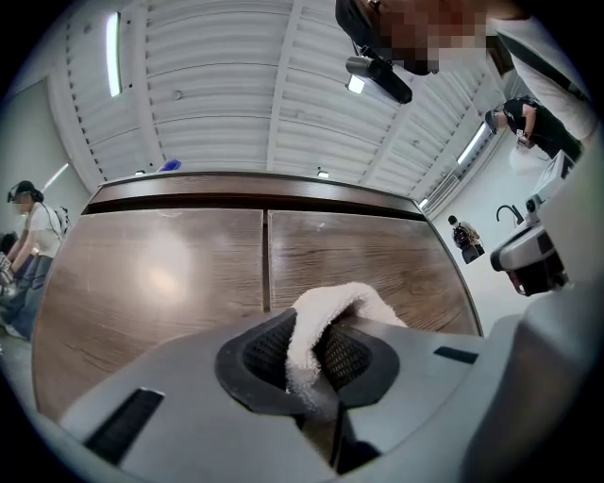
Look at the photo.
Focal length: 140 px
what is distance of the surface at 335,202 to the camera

247 millimeters.

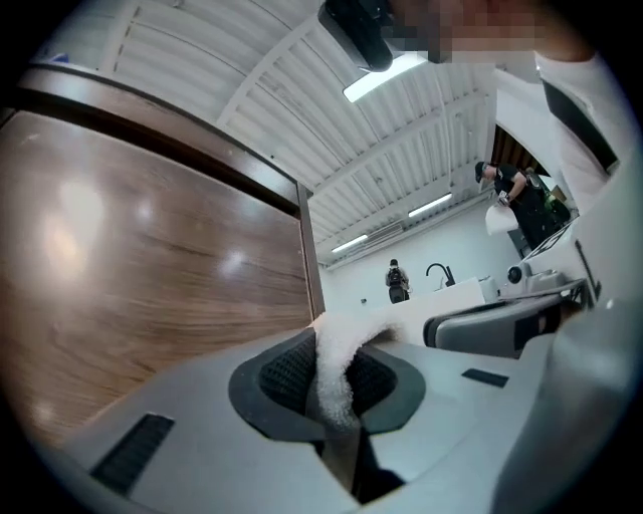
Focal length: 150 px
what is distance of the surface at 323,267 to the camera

5937 millimeters.

